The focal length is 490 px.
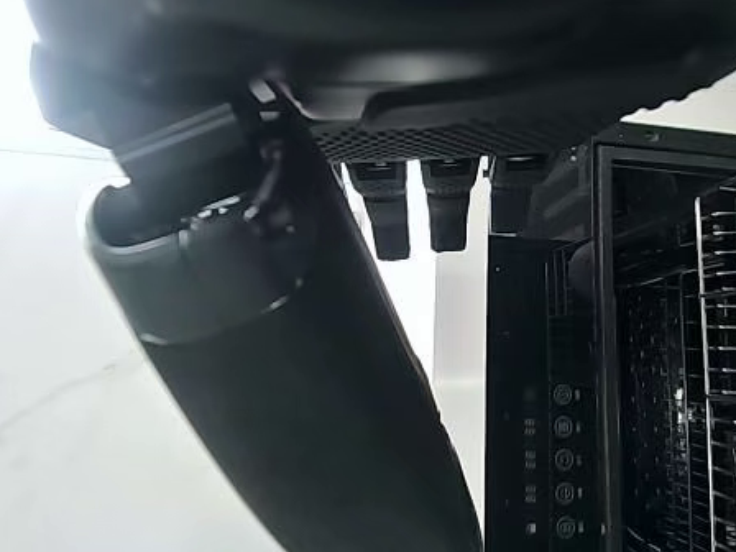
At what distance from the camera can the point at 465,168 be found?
0.409 ft

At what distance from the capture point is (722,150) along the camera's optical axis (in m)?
0.391

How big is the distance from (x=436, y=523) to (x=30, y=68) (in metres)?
0.075

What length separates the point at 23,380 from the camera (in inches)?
25.42

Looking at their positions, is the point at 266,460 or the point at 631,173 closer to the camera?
the point at 266,460

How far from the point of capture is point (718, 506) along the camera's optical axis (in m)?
0.372

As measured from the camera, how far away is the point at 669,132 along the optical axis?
389 millimetres

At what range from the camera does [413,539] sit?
0.228 feet

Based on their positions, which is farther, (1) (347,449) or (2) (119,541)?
(2) (119,541)

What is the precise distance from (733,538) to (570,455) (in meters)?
0.154

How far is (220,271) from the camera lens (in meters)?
0.052

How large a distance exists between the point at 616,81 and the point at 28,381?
0.763 metres

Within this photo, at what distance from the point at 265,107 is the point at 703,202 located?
44.0 centimetres

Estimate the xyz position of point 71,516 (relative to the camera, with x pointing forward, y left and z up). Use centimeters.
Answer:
(61.4, 35.9, -29.3)

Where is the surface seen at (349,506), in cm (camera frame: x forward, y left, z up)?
(6.4, 0.2, -3.0)

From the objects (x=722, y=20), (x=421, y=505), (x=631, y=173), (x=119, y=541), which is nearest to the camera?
(x=722, y=20)

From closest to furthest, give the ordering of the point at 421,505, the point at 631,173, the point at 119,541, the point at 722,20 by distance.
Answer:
the point at 722,20, the point at 421,505, the point at 631,173, the point at 119,541

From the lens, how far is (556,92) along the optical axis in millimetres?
55

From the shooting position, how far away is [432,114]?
60mm

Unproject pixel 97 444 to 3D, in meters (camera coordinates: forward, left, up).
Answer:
(0.632, 0.336, -0.211)

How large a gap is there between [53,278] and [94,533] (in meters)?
0.326

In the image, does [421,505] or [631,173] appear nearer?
[421,505]

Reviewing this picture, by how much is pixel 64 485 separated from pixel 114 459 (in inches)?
2.48
